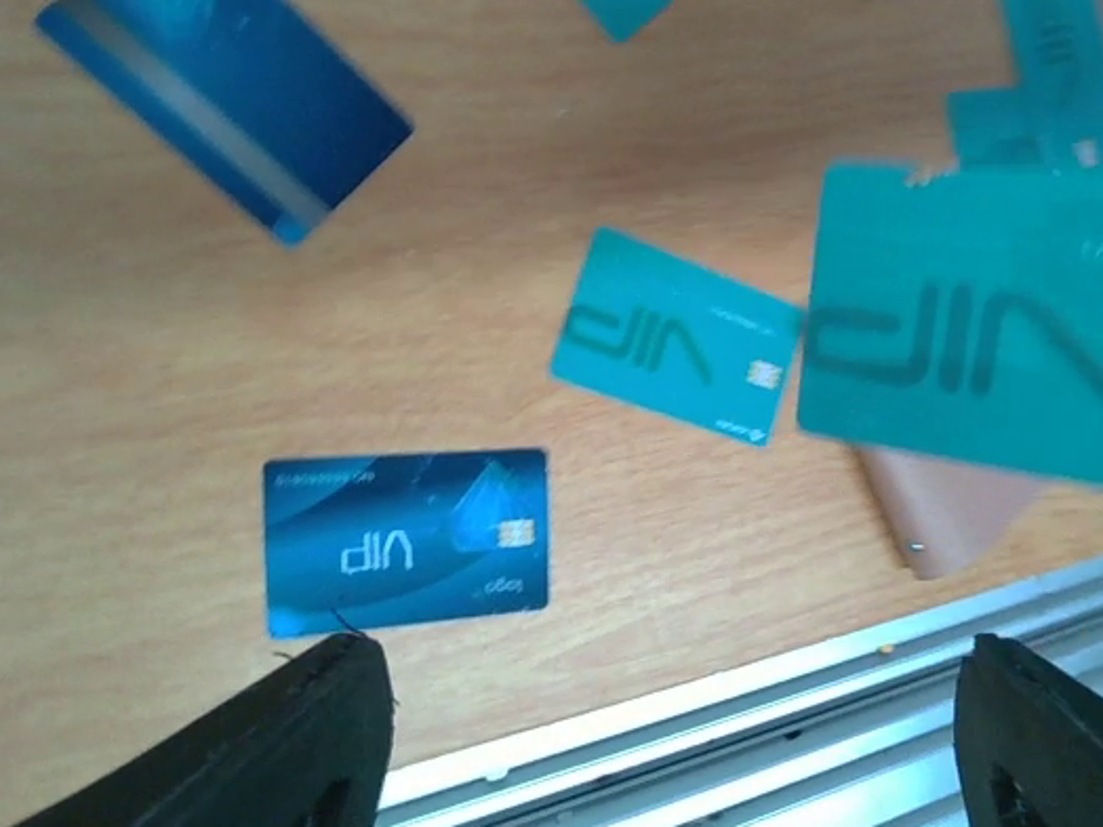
Check whether the teal card at 666,337 measures more than 0.08m from side to side.
a. Yes
b. No
Answer: b.
Which of the teal card at 666,337 and the blue VIP card at 175,26 is the camera farther from?
a. the blue VIP card
b. the teal card
Answer: b.
Need the teal card at 666,337's length.
a. 0.04m
b. 0.08m
c. 0.18m
d. 0.37m
Answer: b.
